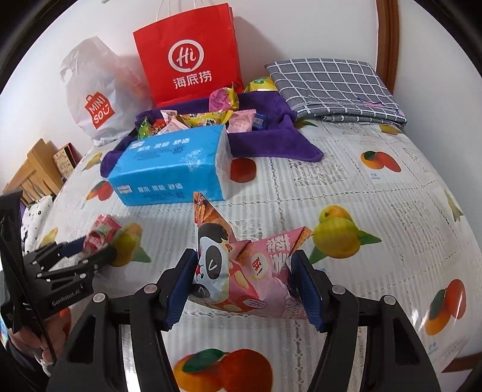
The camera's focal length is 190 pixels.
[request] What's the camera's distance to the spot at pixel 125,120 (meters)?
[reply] 0.382 m
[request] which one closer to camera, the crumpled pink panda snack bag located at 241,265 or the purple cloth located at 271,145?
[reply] the crumpled pink panda snack bag
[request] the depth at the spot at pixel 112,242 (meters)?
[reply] 0.190 m
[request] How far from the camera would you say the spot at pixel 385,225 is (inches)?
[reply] 6.6 in
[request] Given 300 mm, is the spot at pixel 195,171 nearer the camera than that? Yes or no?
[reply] yes
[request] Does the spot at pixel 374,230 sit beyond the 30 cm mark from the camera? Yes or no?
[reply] no
